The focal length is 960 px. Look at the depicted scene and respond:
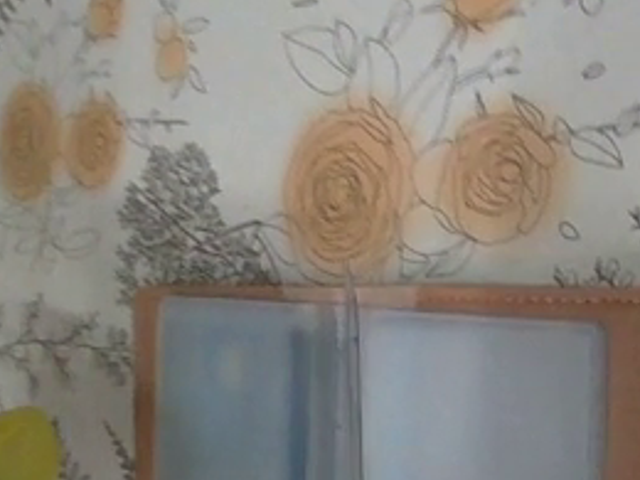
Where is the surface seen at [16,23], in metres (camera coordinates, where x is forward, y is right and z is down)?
(0.335, -0.103, -0.073)

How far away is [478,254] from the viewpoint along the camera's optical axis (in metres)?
0.196

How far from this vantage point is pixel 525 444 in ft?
0.571

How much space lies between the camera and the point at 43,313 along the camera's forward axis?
313 mm

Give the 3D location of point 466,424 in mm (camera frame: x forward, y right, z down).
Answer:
(183, 28, 36)

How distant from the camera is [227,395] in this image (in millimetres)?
230

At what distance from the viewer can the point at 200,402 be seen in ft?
0.781

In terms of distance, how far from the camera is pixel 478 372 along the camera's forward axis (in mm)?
182

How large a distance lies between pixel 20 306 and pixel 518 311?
200mm

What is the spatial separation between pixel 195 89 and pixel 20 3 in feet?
0.341

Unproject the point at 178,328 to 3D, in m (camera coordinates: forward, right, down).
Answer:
(0.246, -0.036, 0.023)

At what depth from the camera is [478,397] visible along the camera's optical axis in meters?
0.182

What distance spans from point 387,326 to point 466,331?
20mm

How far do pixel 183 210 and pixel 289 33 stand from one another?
0.058 metres

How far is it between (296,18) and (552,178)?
0.276 ft

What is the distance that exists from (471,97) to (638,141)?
0.039m

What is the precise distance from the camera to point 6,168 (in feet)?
1.098

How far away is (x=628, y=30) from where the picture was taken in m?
0.175
